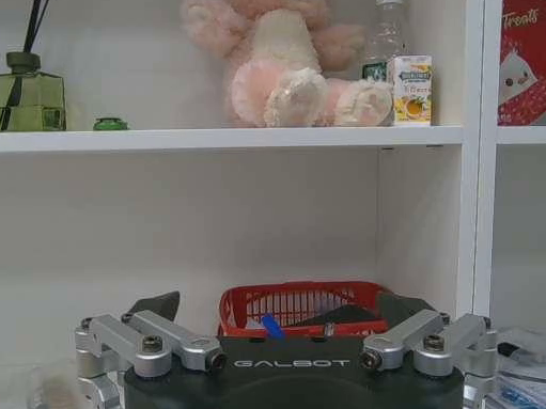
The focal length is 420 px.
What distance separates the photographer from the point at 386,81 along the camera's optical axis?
1.644 feet

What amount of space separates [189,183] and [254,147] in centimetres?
25.1

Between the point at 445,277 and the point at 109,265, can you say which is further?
the point at 109,265

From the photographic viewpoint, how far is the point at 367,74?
546 mm

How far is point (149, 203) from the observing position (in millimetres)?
639

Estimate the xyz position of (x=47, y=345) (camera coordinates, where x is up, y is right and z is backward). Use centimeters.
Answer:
(-22.2, -35.4, -64.5)

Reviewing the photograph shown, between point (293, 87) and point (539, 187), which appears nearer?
point (293, 87)

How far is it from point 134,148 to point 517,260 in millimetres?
656

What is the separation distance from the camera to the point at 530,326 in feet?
2.440

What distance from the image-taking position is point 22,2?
23.06 inches

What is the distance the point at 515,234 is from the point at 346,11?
0.462m

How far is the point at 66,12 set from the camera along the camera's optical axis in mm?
596

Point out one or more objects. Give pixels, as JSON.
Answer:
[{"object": "small green can", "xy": [110, 125]}]

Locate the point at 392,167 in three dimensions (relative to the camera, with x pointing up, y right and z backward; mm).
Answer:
(54, 174, -621)

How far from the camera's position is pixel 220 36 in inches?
19.02

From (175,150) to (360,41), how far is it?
0.285 metres

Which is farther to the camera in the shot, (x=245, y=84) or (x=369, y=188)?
(x=369, y=188)

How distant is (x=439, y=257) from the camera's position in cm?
49.4
